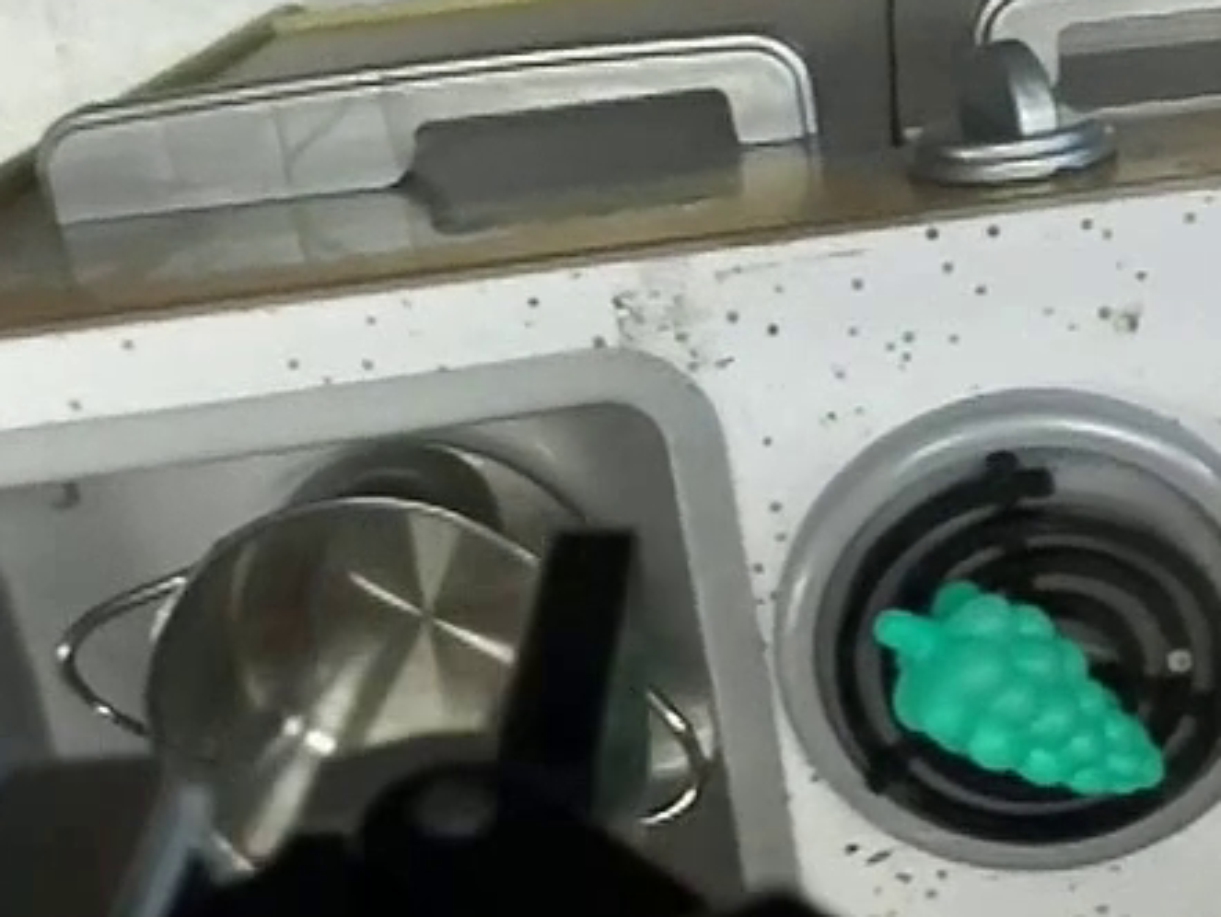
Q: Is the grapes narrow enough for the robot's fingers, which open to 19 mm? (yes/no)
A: No.
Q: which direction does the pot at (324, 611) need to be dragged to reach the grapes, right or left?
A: Right.
